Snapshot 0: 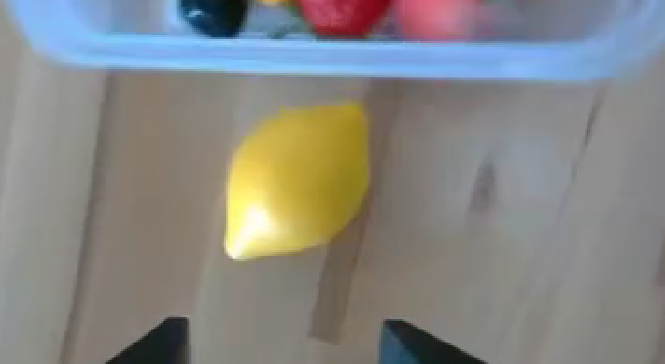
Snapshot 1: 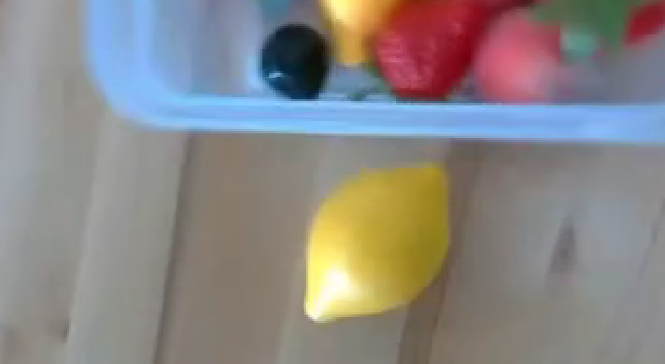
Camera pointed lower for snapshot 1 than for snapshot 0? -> No
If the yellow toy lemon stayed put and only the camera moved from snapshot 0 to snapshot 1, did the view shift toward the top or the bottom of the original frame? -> The top
